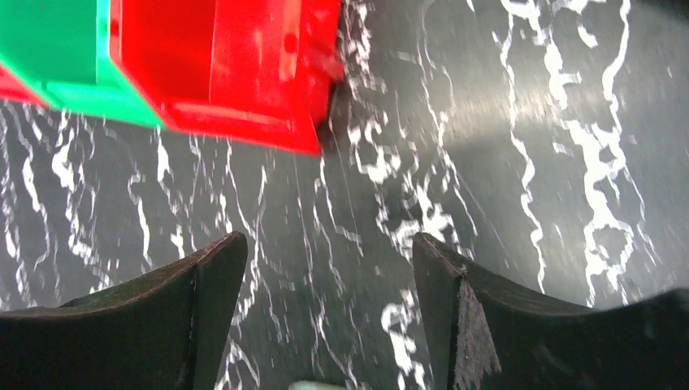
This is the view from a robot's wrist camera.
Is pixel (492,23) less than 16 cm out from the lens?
No
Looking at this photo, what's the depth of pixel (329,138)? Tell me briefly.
The camera is 25.2 cm from pixel (329,138).
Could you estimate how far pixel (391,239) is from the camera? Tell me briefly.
25.0 cm from the camera.
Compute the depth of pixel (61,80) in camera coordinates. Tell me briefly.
About 28.1 cm from the camera.
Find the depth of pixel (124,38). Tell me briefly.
I'd estimate 20.2 cm.
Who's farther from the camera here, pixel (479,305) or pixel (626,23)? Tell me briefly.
Pixel (626,23) is deeper.
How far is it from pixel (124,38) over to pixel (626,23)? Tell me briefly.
That's roughly 28.1 cm.
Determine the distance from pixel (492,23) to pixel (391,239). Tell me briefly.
About 15.0 cm, straight-line.
